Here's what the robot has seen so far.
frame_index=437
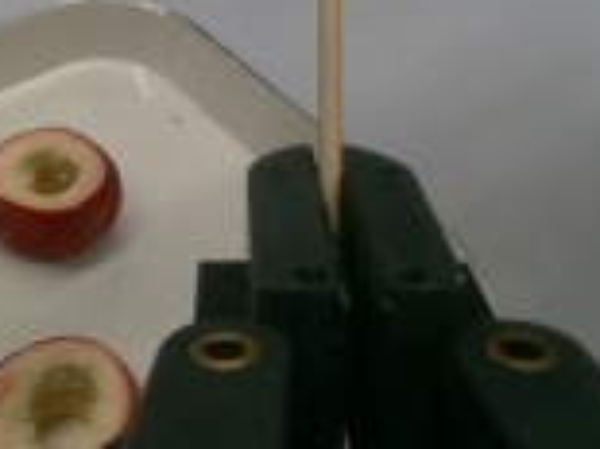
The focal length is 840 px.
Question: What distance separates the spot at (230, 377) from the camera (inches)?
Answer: 2.7

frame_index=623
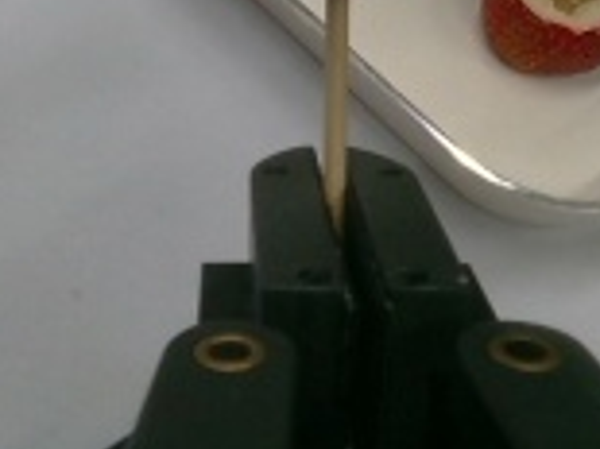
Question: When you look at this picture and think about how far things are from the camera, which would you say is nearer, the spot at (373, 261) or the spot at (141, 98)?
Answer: spot at (373, 261)

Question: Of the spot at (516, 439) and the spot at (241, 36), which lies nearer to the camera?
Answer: spot at (516, 439)

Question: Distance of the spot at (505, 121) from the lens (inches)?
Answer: 7.4

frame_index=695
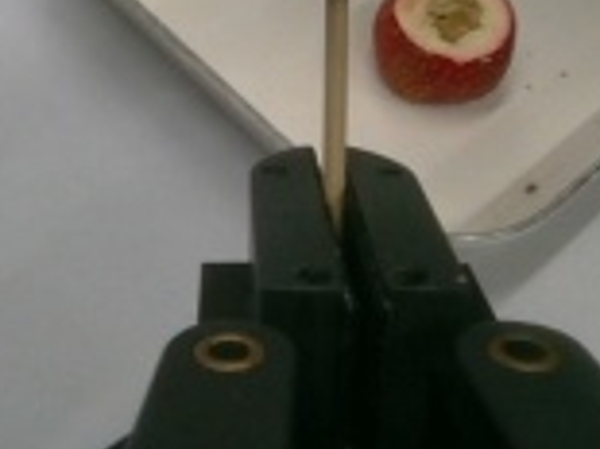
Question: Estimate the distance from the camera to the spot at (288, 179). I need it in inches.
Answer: 3.9

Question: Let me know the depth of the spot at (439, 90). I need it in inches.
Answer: 7.3

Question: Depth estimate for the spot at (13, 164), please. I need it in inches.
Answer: 6.8

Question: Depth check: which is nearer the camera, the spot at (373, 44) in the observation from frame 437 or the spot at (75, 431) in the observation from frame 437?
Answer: spot at (75, 431) in the observation from frame 437

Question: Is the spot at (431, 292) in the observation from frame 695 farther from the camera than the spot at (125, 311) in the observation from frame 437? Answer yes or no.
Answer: No.

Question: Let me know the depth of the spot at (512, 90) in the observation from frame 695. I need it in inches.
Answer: 8.0

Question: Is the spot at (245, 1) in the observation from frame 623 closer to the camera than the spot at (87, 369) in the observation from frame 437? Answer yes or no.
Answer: No.

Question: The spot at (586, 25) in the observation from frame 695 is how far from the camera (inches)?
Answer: 8.6

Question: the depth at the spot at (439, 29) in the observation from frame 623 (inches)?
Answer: 7.8

